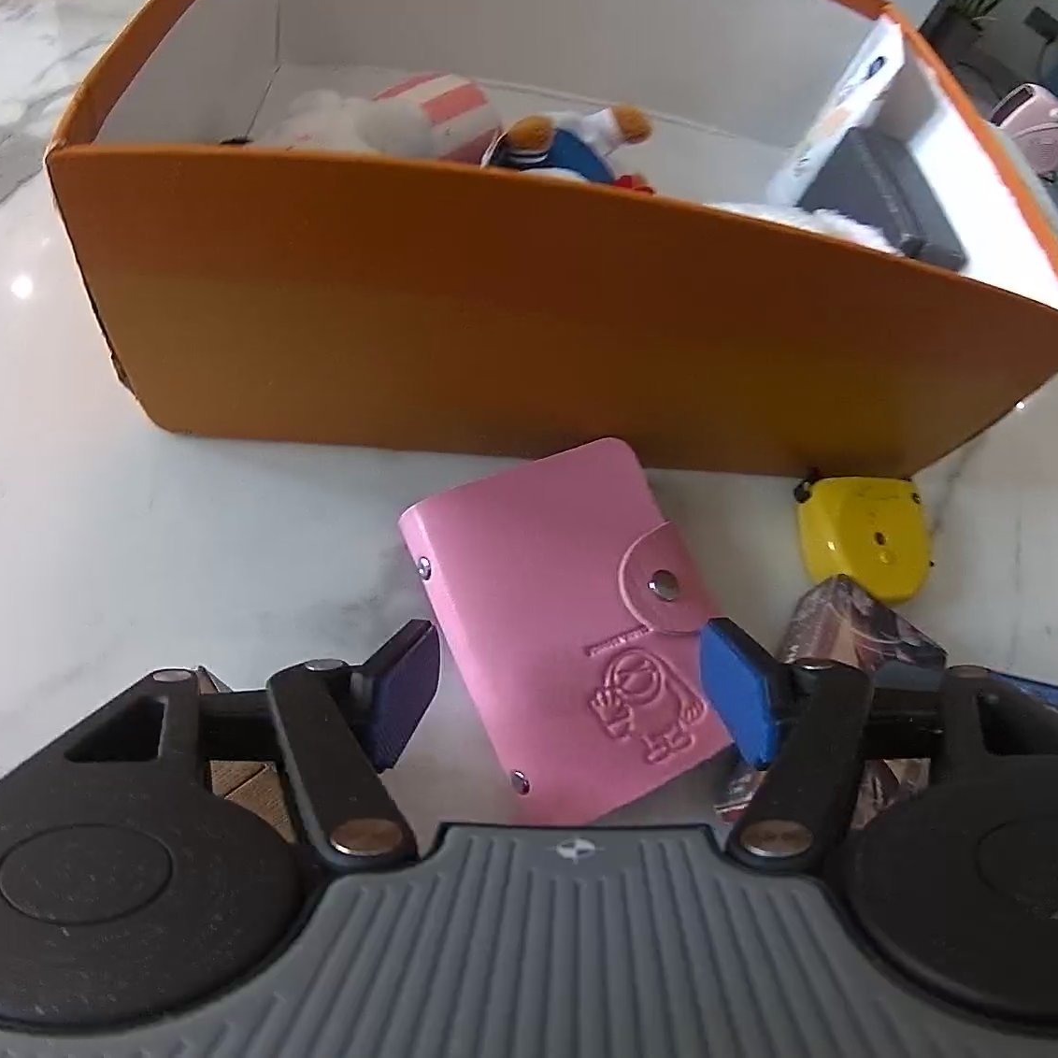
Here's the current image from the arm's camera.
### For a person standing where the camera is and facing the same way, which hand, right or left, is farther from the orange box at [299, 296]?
Right

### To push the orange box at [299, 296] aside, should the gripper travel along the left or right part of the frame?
Left

